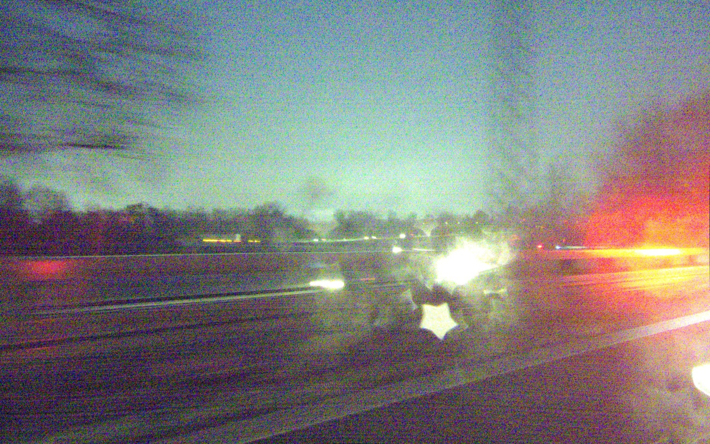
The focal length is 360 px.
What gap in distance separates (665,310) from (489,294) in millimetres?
4236

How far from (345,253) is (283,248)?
2.50 feet

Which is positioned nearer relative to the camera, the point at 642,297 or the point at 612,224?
the point at 642,297

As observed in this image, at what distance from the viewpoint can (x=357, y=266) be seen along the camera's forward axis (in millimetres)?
4348

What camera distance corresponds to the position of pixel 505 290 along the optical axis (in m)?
5.40

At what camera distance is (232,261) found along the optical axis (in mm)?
3577

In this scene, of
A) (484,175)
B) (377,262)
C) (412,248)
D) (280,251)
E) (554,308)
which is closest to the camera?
(280,251)

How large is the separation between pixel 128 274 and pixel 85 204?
34.4 ft

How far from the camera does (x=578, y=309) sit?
6656mm

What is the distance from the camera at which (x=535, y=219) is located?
62.1ft

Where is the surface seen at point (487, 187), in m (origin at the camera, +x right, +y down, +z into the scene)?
(7.19, -2.01, 20.24)

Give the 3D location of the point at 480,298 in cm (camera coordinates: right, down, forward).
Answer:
(170, 97, 505)

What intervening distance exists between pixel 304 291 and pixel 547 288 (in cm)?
1665

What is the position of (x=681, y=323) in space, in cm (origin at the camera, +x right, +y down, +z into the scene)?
(547, 161, 615)

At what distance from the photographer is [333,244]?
4.11 m

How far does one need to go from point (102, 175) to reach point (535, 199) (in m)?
18.7

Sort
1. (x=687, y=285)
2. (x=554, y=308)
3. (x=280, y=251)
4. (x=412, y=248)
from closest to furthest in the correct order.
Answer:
(x=280, y=251) → (x=412, y=248) → (x=554, y=308) → (x=687, y=285)

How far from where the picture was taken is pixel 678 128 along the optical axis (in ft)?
96.4

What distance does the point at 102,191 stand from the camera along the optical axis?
1156cm

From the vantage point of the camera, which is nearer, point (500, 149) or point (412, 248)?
point (412, 248)

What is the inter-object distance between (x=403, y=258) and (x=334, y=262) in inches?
39.0

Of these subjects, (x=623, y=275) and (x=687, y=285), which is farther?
(x=687, y=285)

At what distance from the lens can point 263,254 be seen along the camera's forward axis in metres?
3.77
